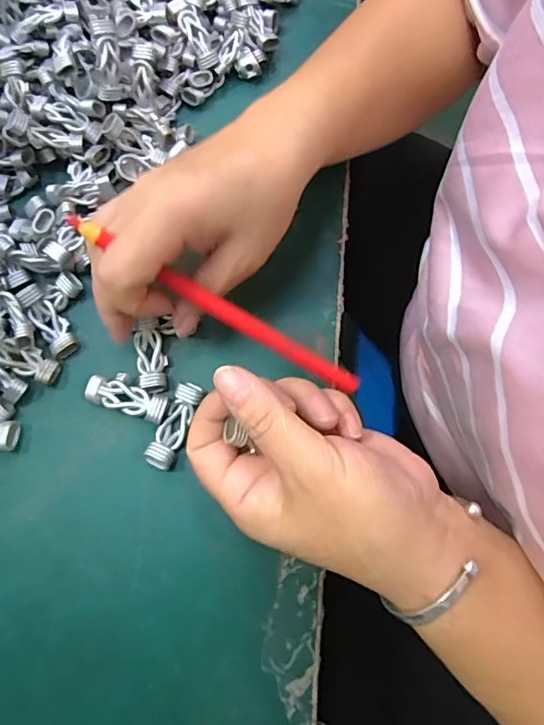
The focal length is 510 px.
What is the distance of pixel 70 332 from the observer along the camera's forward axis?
29.0cm

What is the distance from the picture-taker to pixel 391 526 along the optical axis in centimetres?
20.8

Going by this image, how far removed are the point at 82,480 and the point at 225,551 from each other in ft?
0.27

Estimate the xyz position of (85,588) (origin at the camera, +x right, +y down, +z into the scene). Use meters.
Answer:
(-0.092, 0.104, 0.268)

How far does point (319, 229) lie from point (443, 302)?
0.09 meters

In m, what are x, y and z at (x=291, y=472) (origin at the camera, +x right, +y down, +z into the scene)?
(0.007, 0.039, 0.210)

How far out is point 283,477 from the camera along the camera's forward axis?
21.3cm

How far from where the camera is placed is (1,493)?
0.907ft

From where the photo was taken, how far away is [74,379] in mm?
293

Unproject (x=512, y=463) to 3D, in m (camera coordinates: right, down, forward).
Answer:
(0.101, 0.038, 0.232)

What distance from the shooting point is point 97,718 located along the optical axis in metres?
0.26

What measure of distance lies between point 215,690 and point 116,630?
5.3 centimetres

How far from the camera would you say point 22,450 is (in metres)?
0.28

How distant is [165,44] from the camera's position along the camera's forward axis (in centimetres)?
30.2

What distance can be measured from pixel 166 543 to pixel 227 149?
0.20m

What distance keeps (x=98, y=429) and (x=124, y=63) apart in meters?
0.23

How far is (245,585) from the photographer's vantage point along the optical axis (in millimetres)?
273

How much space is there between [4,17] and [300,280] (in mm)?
258
